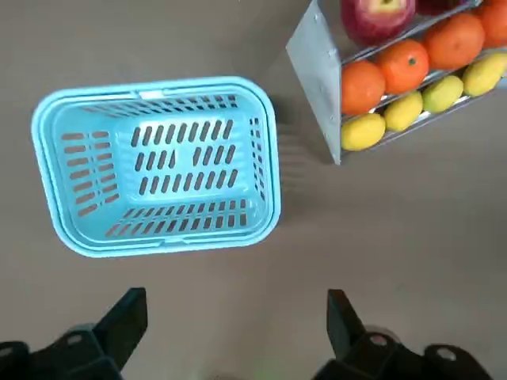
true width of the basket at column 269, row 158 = 0.321 meters
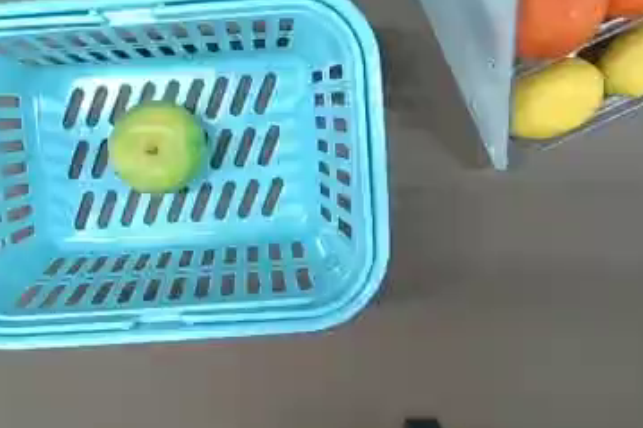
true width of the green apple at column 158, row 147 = 0.078 meters
